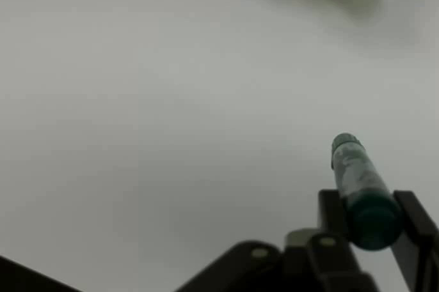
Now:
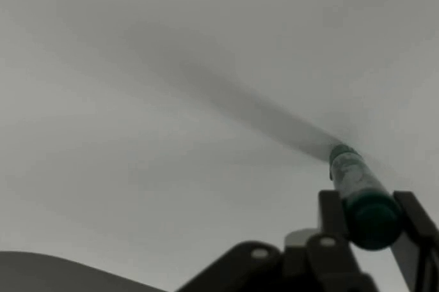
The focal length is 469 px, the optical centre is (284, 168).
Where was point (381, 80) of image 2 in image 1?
out of view
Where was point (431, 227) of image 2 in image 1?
on the gripper
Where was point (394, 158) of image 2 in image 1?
out of view
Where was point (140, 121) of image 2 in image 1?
hidden
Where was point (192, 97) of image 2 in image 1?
hidden
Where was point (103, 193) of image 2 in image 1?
hidden
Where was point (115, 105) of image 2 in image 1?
hidden
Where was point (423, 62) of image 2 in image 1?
out of view
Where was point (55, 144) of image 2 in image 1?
hidden
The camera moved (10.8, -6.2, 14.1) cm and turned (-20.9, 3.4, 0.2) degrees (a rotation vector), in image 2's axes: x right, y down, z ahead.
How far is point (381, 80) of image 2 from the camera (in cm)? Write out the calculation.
Same point in image 1: out of view, so can't triangulate
Depth ≈ 23.9 cm
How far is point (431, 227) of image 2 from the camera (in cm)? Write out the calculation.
Same point in image 1: it moves with the camera, so can't triangulate
Depth ≈ 13.9 cm
